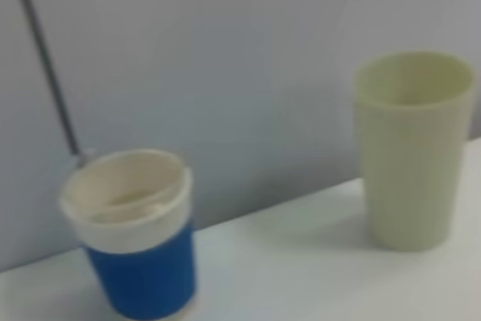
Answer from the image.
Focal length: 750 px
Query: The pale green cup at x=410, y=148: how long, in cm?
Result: 13.9
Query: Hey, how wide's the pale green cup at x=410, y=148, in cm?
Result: 6.6
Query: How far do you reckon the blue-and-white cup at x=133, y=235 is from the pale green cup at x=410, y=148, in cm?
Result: 18.8
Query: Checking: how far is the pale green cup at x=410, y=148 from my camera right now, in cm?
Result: 49.0
